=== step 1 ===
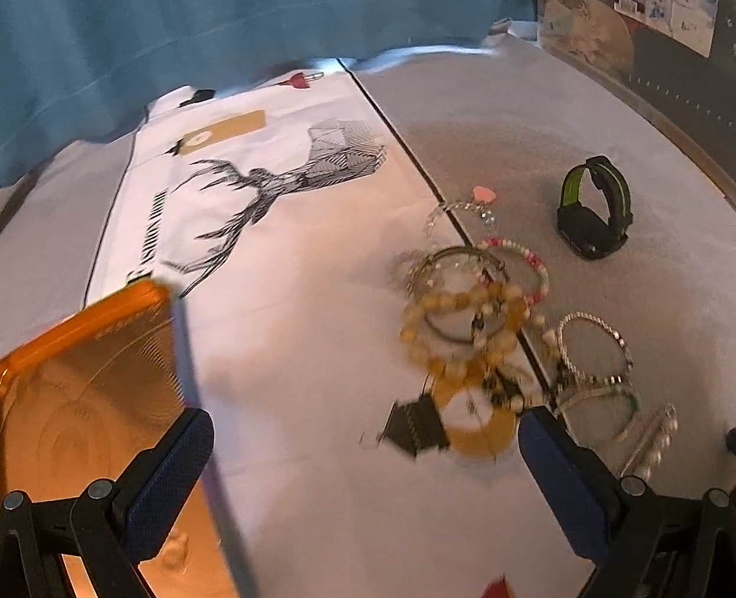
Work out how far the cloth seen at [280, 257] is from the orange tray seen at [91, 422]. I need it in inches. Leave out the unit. 7
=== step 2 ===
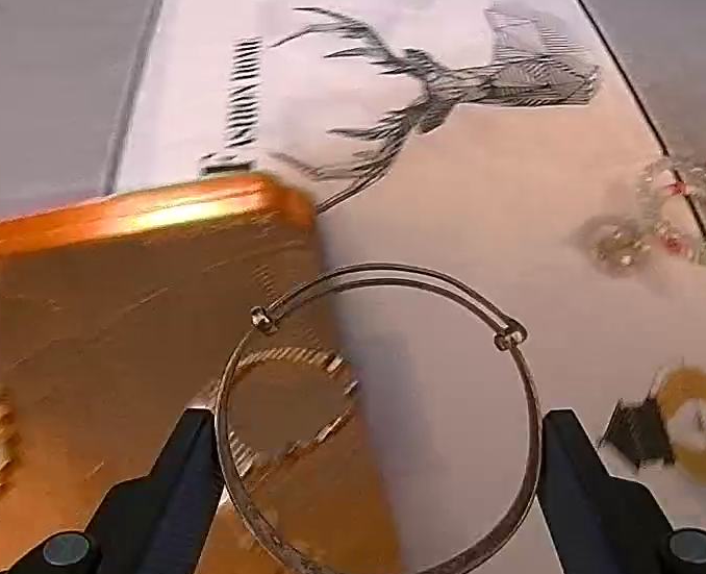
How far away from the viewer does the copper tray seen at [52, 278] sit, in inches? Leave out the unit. 12
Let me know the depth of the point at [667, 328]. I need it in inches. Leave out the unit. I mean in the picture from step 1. 8
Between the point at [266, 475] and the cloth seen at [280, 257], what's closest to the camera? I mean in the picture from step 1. point at [266, 475]
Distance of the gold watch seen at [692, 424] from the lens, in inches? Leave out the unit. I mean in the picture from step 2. 10
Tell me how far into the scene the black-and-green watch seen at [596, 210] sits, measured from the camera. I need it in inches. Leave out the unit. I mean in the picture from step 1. 10
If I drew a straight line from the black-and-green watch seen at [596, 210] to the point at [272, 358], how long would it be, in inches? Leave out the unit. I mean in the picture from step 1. 11
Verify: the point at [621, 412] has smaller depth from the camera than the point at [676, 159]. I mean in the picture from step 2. Yes.
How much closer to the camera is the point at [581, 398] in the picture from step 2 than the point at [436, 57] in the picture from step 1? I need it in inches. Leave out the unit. 8
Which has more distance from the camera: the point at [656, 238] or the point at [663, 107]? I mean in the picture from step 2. point at [663, 107]
